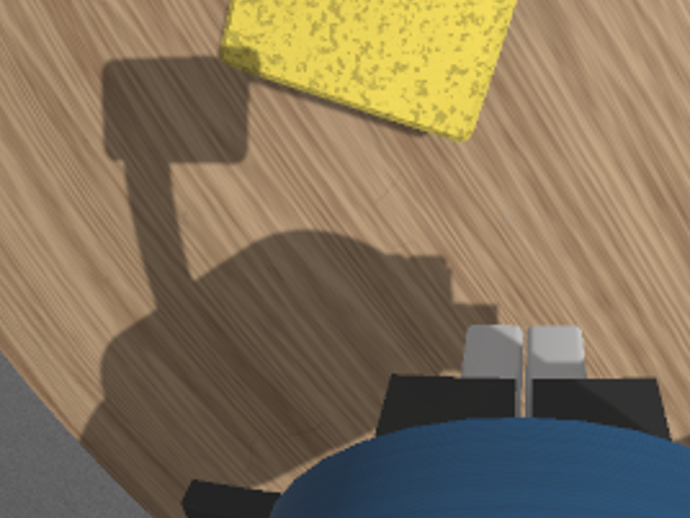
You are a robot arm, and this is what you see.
Which is the closer of the two, the spot at (204, 307) or the spot at (475, 148)?
Answer:
Closer: the spot at (475, 148)
What's the distance to the spot at (650, 34) from the camera position?
Answer:
About 16.2 centimetres.
how far is the spot at (606, 354) from the spot at (359, 248) in real life
Answer:
They're about 8.5 centimetres apart.
whether the spot at (364, 73) is farther from the viewer than the spot at (565, 282)
Answer yes or no.
Answer:
no
Find out if the spot at (606, 354) is farther than 40 centimetres from the camera
Answer yes or no.
Answer:
no
